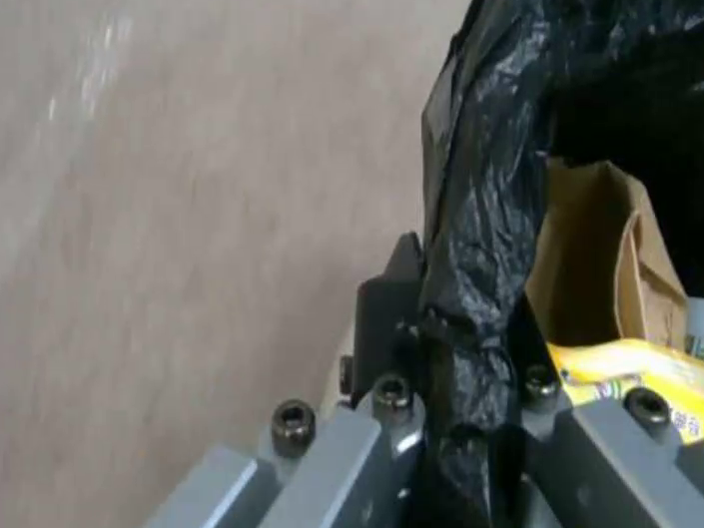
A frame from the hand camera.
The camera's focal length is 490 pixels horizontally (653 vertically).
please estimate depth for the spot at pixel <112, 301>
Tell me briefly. Looks like 40.1 centimetres.
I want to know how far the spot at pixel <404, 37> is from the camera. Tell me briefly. Close to 51.5 centimetres.
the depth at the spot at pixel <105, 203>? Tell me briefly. The spot at pixel <105, 203> sits about 43.1 centimetres away.
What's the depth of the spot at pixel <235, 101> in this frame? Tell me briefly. 47.4 centimetres, roughly.
